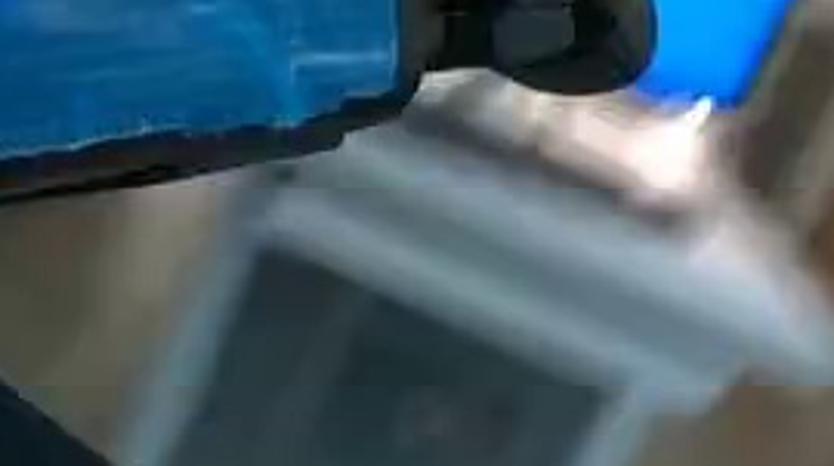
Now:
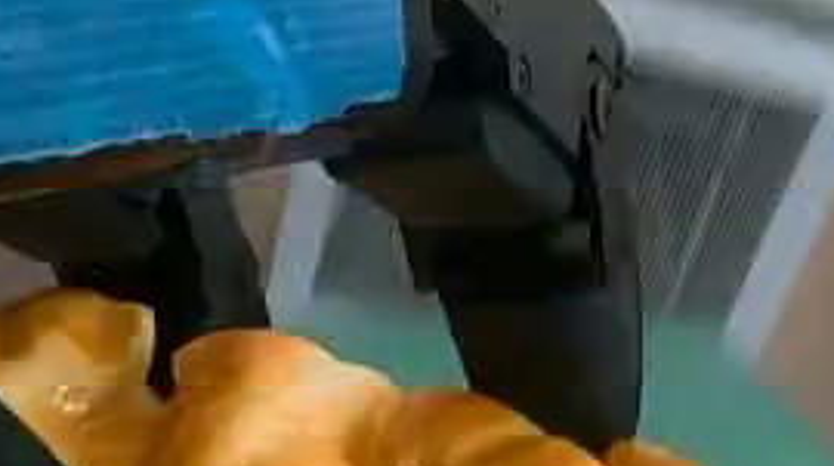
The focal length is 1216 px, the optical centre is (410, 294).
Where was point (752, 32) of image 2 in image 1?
[582, 316]
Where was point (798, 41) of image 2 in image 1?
[618, 328]
